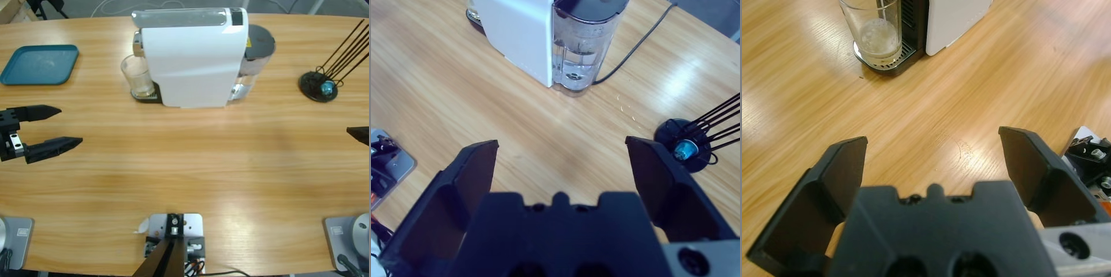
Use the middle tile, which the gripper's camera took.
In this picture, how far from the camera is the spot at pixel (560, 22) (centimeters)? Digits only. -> 24
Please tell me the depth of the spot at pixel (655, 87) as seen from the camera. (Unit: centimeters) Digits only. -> 40
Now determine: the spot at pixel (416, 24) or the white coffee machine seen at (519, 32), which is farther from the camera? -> spot at pixel (416, 24)
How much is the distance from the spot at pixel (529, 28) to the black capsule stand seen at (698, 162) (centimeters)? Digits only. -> 37
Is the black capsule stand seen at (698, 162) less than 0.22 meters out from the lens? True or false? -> false
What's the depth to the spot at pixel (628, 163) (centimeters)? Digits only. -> 34
